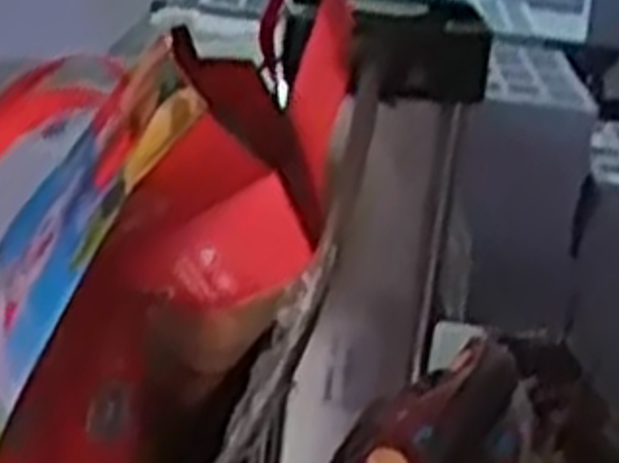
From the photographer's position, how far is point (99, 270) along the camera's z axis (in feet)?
2.199

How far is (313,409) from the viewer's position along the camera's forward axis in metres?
0.747

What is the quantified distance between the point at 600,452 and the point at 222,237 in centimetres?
18.6

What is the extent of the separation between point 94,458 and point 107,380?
0.138 feet

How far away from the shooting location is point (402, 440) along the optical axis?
534 millimetres

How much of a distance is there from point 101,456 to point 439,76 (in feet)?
0.780

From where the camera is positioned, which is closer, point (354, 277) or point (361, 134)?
point (361, 134)

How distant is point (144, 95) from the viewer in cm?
66.6

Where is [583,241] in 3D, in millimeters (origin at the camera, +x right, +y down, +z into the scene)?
(390, 15, 2260)

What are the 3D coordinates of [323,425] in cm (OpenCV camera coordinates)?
(0.7, 9.4, 75.3)

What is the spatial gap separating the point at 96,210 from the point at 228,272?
65mm

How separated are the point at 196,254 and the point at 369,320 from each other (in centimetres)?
11.2

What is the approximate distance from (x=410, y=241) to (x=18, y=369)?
192 millimetres

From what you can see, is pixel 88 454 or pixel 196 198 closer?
pixel 196 198

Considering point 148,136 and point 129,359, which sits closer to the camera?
point 148,136

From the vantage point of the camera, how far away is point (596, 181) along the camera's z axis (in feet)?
7.180

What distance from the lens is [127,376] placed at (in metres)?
0.715

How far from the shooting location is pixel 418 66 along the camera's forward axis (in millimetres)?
693

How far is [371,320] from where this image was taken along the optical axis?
0.747 metres

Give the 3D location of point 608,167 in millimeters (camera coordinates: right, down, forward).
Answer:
(437, -93, 2329)

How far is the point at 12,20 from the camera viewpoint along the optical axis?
2064mm
